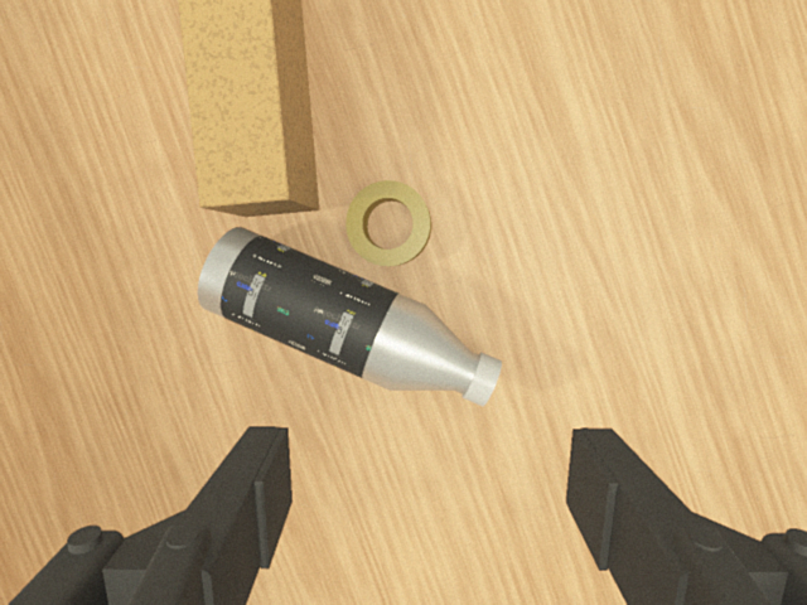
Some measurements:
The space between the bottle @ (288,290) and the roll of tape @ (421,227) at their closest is 11 mm.
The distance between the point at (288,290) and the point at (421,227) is 90 mm.
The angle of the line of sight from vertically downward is 8°.
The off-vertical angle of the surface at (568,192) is 90°.
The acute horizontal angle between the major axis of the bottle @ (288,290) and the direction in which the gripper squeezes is 22°.
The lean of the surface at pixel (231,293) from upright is 77°.
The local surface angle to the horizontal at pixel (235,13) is 0°.
